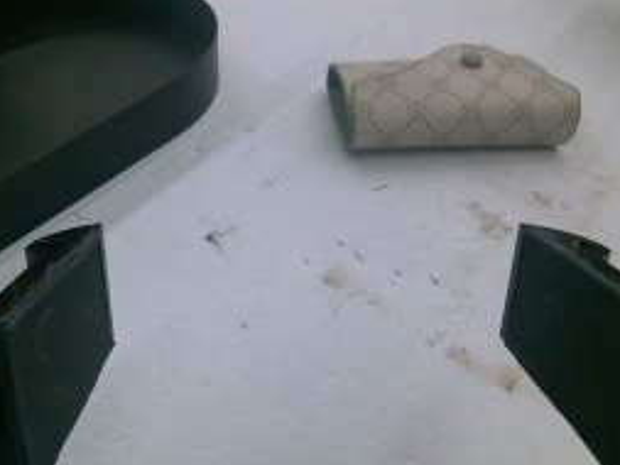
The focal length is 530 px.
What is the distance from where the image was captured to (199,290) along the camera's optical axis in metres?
0.19

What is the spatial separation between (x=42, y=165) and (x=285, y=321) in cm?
11.0

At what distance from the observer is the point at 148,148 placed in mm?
243

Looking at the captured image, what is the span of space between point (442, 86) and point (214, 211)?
11.8 cm

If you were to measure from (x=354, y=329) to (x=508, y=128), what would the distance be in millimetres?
129

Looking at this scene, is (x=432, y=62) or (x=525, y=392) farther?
(x=432, y=62)

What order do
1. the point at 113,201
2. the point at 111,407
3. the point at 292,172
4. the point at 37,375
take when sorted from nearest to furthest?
1. the point at 37,375
2. the point at 111,407
3. the point at 113,201
4. the point at 292,172

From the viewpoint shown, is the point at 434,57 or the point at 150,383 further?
the point at 434,57

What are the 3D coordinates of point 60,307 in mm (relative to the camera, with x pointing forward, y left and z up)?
(79, 39, -12)

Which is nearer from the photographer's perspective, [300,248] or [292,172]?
[300,248]

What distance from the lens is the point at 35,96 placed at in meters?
0.27

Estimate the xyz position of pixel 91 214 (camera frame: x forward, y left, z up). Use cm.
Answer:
(21.6, 9.2, 0.8)

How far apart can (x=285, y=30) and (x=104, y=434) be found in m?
0.27

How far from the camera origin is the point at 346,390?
6.80 inches

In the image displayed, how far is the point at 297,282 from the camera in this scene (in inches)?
7.92

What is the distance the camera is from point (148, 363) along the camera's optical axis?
172mm

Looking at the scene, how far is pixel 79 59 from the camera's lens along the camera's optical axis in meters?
0.30

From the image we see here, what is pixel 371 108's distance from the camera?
239 millimetres

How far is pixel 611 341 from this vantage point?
0.08 m

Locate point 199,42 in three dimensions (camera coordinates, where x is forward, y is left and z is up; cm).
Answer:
(30.0, 6.3, 10.8)

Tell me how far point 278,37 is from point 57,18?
0.449 ft

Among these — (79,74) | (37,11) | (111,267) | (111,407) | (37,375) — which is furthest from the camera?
(37,11)

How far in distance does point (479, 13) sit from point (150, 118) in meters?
0.25
